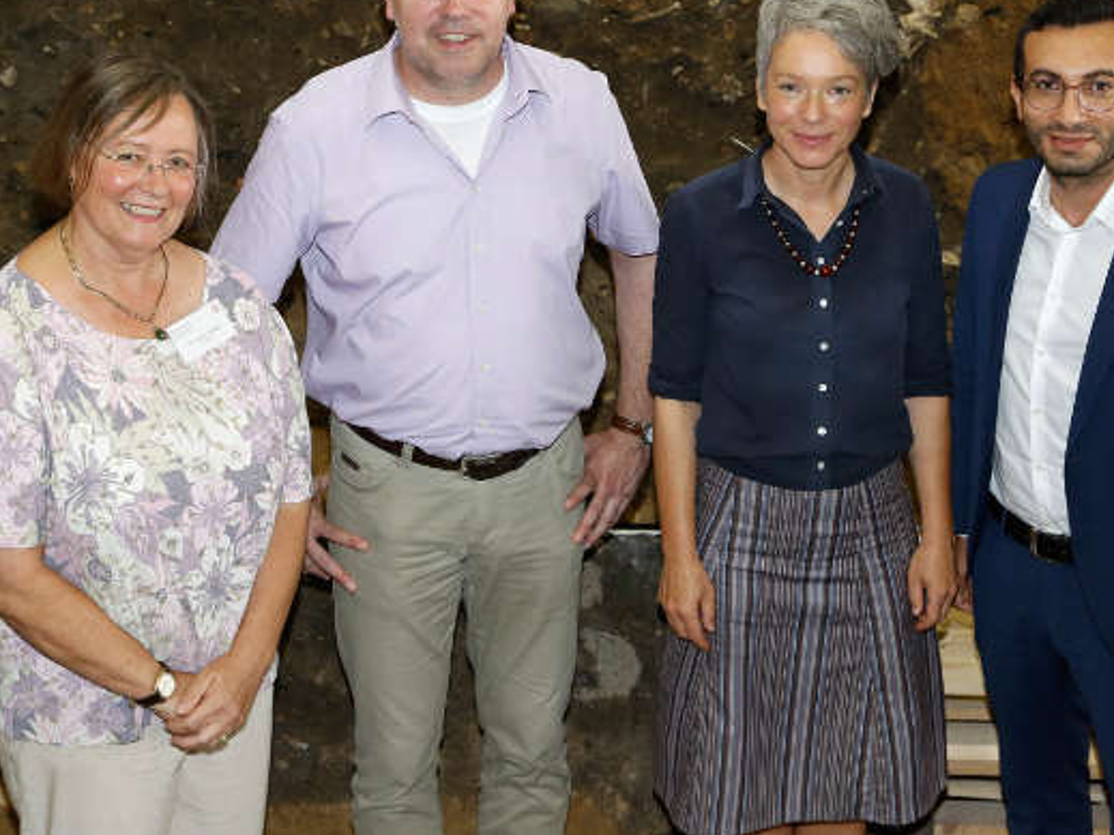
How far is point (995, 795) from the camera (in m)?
2.441
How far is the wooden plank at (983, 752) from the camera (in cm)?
241.8
